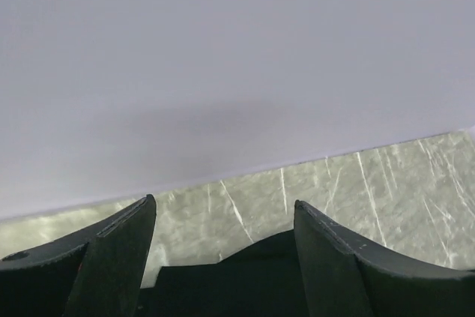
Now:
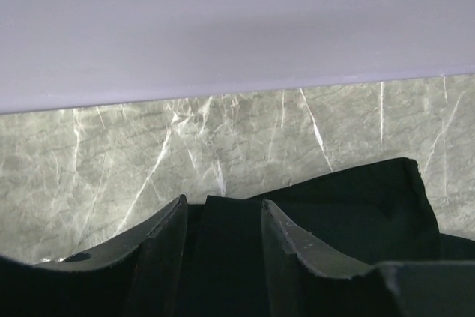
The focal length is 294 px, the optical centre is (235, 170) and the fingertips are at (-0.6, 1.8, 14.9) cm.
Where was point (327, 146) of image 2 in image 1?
[246, 221]
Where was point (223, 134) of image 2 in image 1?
[164, 222]
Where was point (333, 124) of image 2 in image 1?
[249, 204]
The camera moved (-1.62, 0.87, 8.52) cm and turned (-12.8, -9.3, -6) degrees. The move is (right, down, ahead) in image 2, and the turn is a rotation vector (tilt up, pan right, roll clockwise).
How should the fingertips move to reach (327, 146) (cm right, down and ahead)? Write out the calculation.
In image 1: (246, 221)
Lens distortion: small
With the camera's turn undone = (246, 221) rotated by (12.8, 9.3, 6) degrees = (292, 159)
Shift in x = 292 − 327 = -35 px
Pixels from centre = 292 − 235 = 57 px
Depth = (focal length × move right − pixels from centre × move ahead) ÷ shift = (294 × (-1.62) − 57 × 8.52) ÷ (-35) = (-476.28 − 485.64) ÷ (-35) = -961.92 ÷ (-35) = 27.5 cm
Right of the camera = (x − centre x) × depth ÷ focal length = (327 − 235) × 27.5 ÷ 294 = 8.6 cm
Down from the camera = (y − centre y) × depth ÷ focal length = (146 − 170) × 27.5 ÷ 294 = -2.2 cm
Offset = (right, down, depth) − fingertips = (8.6, -2.2, 27.5) − (-0.6, 1.8, 14.9) = (9.2, -4.0, 12.6) cm
If I closed now, would that point be between the fingertips? no
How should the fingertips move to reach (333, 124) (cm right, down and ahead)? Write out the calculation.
In image 1: (249, 204)
Lens distortion: small
With the camera's turn undone = (249, 204) rotated by (12.8, 9.3, 6) degrees = (297, 142)
Shift in x = 297 − 333 = -36 px
Pixels from centre = 297 − 235 = 62 px
Depth = (focal length × move right − pixels from centre × move ahead) ÷ shift = (294 × (-1.62) − 62 × 8.52) ÷ (-36) = (-476.28 − 528.24) ÷ (-36) = -1004.52 ÷ (-36) = 27.9 cm
Right of the camera = (x − centre x) × depth ÷ focal length = (333 − 235) × 27.9 ÷ 294 = 9.3 cm
Down from the camera = (y − centre y) × depth ÷ focal length = (124 − 170) × 27.9 ÷ 294 = -4.4 cm
Offset = (right, down, depth) − fingertips = (9.3, -4.4, 27.9) − (-0.6, 1.8, 14.9) = (9.9, -6.2, 13.0) cm
If I closed now, would that point be between the fingertips? no
